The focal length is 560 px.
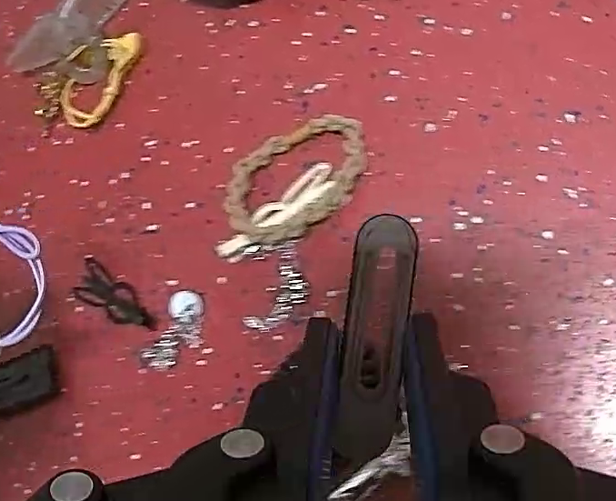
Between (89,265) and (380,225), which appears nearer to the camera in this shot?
(380,225)

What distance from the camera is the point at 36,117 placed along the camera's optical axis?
29.8 centimetres

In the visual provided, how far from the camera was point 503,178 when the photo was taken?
19.3cm

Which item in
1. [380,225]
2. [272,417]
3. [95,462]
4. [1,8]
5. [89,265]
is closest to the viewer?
[272,417]

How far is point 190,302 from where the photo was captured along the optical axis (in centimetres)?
22.0

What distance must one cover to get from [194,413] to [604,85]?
0.205 m

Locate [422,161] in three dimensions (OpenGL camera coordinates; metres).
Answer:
(0.043, 0.033, -0.206)

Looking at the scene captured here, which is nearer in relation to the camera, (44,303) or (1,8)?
(44,303)

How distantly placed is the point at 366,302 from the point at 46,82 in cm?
26.6

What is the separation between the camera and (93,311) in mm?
247

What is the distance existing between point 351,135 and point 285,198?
0.036 metres

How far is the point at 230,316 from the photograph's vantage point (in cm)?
22.0

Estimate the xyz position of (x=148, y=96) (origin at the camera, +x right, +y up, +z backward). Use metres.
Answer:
(-0.081, 0.075, -0.266)

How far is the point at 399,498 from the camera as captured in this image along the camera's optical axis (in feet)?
0.593

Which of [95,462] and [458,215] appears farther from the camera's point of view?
[95,462]

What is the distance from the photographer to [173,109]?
0.841 ft

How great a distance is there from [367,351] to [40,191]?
0.232 meters

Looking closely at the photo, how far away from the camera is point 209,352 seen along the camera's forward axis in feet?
0.722

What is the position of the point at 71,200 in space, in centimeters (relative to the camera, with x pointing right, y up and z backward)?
(-12.1, 2.3, -26.8)

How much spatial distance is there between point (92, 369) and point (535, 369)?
186 mm

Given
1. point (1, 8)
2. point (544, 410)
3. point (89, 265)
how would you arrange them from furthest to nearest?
1. point (1, 8)
2. point (89, 265)
3. point (544, 410)

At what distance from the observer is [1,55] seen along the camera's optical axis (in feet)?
1.101

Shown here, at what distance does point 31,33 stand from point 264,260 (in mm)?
202
